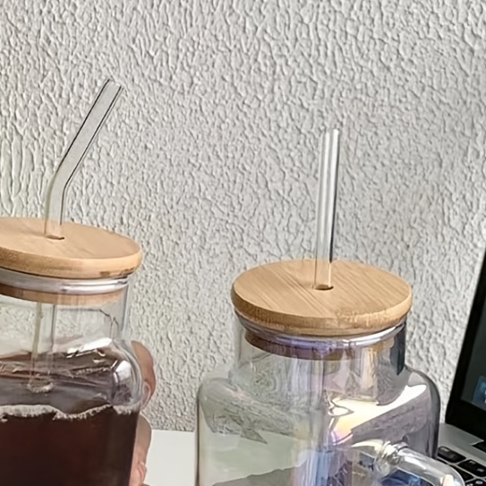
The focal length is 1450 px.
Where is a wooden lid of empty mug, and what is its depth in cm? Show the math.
Pixel: (316, 306)
Opposite edges: (232, 295), (411, 302)
Size in pixels = sqrt((411 - 232)**2 + (302 - 295)**2) = 179 px
Real size ~ 7.0 cm
Depth = focal length * real size / size in pixels = 1450 * 7.0 / 179 = 56.7 cm
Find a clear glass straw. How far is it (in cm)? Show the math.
Pixel: (327, 209)
Opposite edges: (321, 290), (332, 129)
Size in pixels = sqrt((332 - 321)**2 + (290 - 129)**2) = 161 px
Real size ~ 6.5 cm
Depth = focal length * real size / size in pixels = 1450 * 6.5 / 161 = 58.5 cm
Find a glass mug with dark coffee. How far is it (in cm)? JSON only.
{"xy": [25, 407], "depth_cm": 55.8}
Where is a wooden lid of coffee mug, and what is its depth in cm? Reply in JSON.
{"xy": [51, 251], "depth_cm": 54.8}
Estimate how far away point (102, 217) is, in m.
0.820
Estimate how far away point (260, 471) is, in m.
0.607
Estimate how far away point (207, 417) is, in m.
0.622
